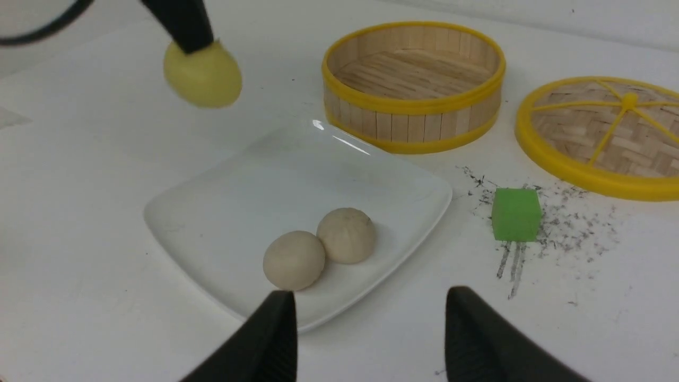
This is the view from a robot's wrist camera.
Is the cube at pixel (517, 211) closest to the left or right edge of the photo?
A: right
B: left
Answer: A
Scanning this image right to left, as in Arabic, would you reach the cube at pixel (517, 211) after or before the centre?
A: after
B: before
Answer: B
